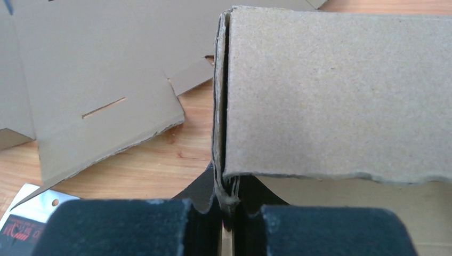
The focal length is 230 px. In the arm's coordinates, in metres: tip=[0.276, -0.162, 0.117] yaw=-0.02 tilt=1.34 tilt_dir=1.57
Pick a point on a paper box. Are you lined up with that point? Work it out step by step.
Paper box: at (333, 93)
Where the gripper would land if lowered straight down: (228, 157)
Error right in the image ≈ 0.039 m
Error up in the image ≈ -0.007 m (measured in the arm's xy plane; from this camera angle, the point appears above the landing spot)
Image right, in the arm's axes = (cos(yaw), sin(yaw)) = (cos(-0.02), sin(-0.02)) = (1.000, -0.020)
Image up, in the arm's axes = (-sin(yaw), cos(yaw)) = (0.020, 1.000)
Move = error right × image right + error up × image up = 0.039 × (1.000, -0.020) + (-0.007) × (0.020, 1.000) = (0.039, -0.008) m
Target = tip + move = (0.276, -0.162) + (0.039, -0.008) = (0.315, -0.170) m
Distance to move = √(0.039² + (-0.008)²) = 0.040 m
Lined up (within 0.02 m)? 0.040 ≥ 0.02, so no
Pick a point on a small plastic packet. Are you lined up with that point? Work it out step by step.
Small plastic packet: at (24, 221)
Where the gripper would land if lowered straight down: (228, 157)
Error right in the image ≈ -0.227 m
Error up in the image ≈ -0.034 m
Image right, in the arm's axes = (cos(yaw), sin(yaw)) = (cos(-0.02), sin(-0.02)) = (1.000, -0.020)
Image up, in the arm's axes = (-sin(yaw), cos(yaw)) = (0.020, 1.000)
Move = error right × image right + error up × image up = -0.227 × (1.000, -0.020) + (-0.034) × (0.020, 1.000) = (-0.228, -0.029) m
Target = tip + move = (0.276, -0.162) + (-0.228, -0.029) = (0.048, -0.191) m
Distance to move = √((-0.228)² + (-0.029)²) = 0.230 m
Lined up (within 0.02 m)? 0.230 ≥ 0.02, so no
